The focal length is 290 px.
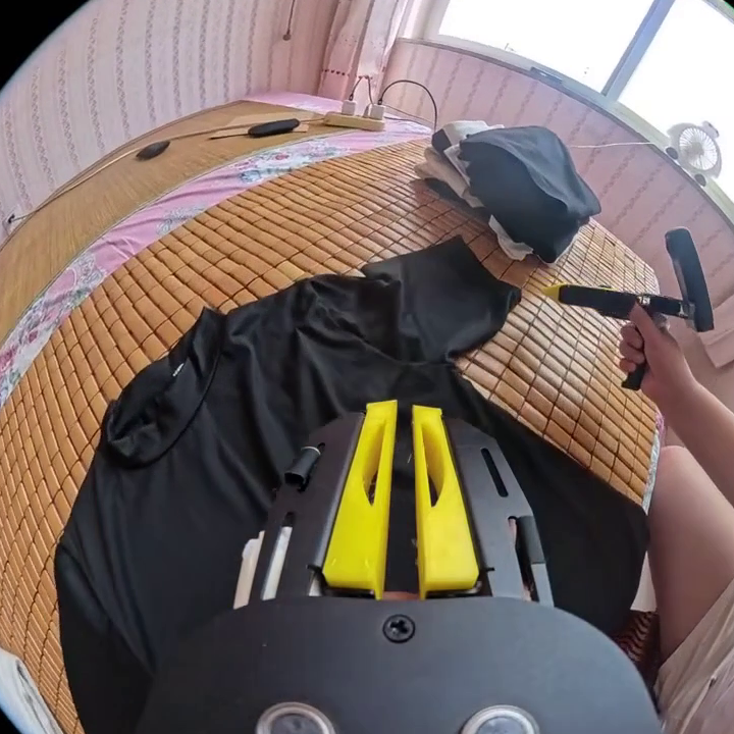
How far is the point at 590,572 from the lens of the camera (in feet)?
0.66

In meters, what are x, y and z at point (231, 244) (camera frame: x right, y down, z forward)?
(-0.218, -0.197, 0.421)

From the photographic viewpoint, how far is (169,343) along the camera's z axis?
0.32 m

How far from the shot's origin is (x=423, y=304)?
371mm

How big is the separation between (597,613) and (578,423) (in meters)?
0.25

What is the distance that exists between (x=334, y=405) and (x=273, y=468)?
0.09 m

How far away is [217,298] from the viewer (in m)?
0.36

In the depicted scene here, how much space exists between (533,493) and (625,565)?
181 mm

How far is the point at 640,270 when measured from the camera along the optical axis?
61.3cm

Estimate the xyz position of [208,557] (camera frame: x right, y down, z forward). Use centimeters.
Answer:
(-15.2, 16.4, 20.8)

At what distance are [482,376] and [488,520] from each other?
0.29 metres

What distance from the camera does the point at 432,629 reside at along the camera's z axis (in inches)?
1.52

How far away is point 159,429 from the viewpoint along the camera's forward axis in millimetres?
259

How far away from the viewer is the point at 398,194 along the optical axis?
549 mm

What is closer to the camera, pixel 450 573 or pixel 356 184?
pixel 450 573

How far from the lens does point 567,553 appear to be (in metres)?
0.21

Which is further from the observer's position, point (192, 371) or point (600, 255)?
point (600, 255)

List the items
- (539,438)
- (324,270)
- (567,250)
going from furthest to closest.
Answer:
1. (567,250)
2. (324,270)
3. (539,438)

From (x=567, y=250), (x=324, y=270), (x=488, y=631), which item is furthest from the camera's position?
(x=567, y=250)

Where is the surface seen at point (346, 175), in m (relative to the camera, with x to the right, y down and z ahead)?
(-0.059, -0.425, 0.574)

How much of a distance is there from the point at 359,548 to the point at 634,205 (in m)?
1.77

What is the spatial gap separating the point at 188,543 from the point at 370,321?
304 millimetres

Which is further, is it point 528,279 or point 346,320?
point 528,279
